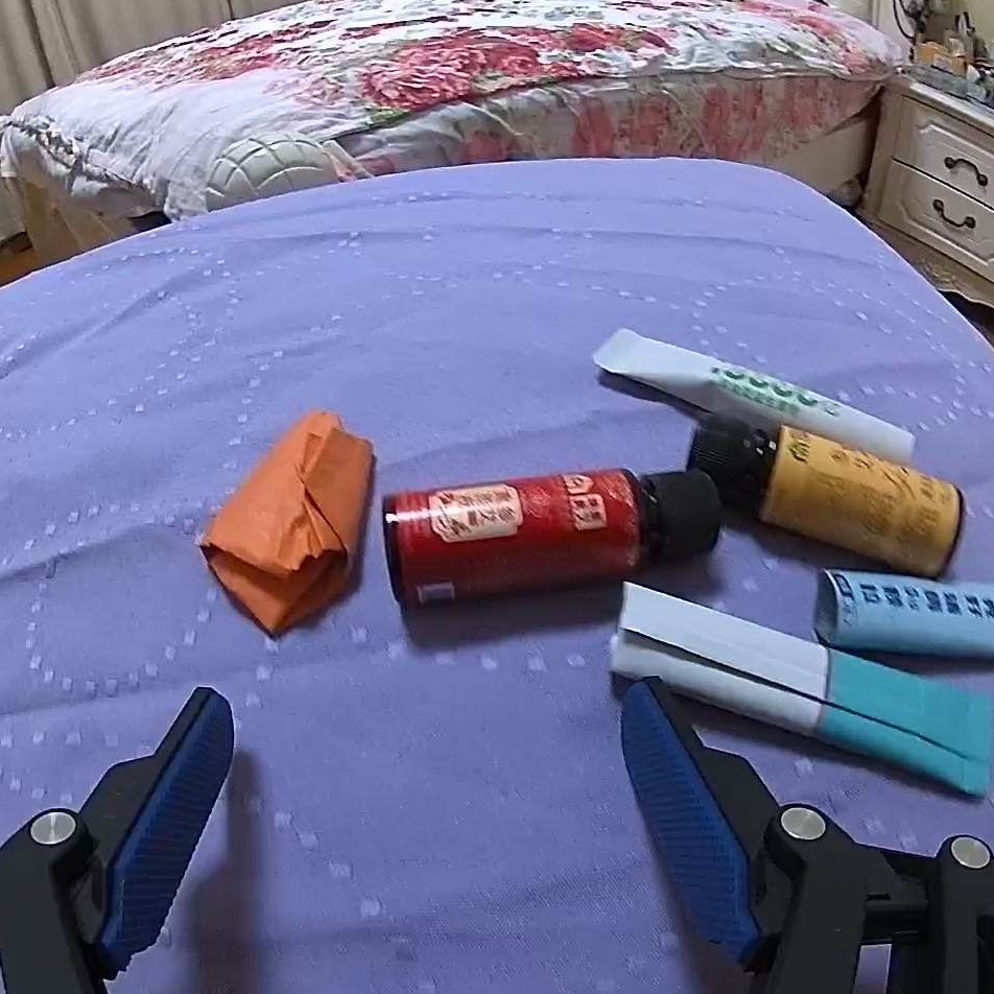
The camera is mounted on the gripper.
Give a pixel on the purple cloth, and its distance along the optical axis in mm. (104, 417), 197 millimeters
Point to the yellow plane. This image doesn't seem to have a yellow plane in it.
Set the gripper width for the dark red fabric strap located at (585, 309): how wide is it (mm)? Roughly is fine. This image doesn't seem to have a dark red fabric strap in it.
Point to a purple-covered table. (418, 333)
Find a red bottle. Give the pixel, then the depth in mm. (522, 531), 124 millimeters
